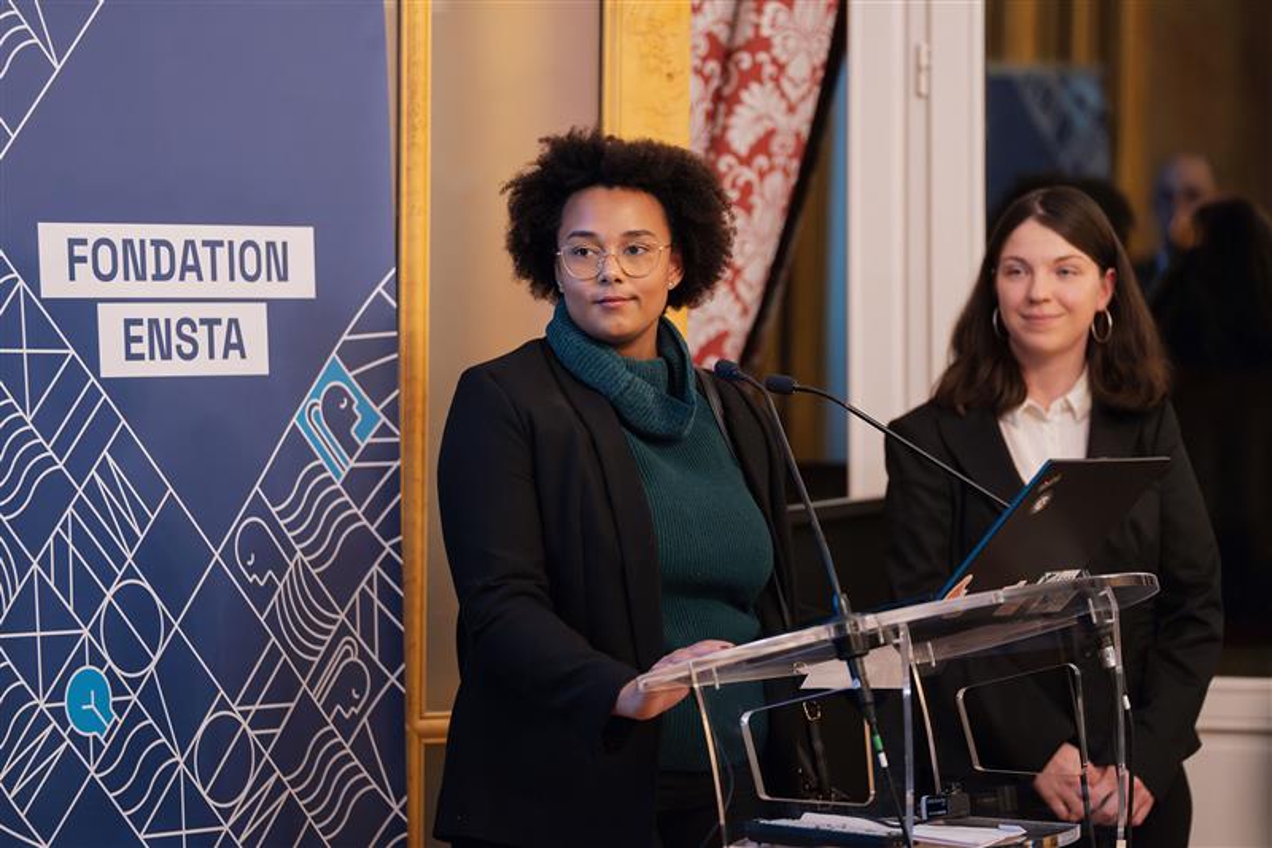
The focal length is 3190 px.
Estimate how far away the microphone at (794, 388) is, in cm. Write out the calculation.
Edges: (766, 378), (1009, 503)
True size parallel to the image plane ≈ 37.8 cm
Size in pixels = sqrt((1009 - 766)^2 + (503 - 378)^2) = 273 px
Depth = focal length * true size / size in pixels = 3190 * 37.8 / 273 = 441.7 cm
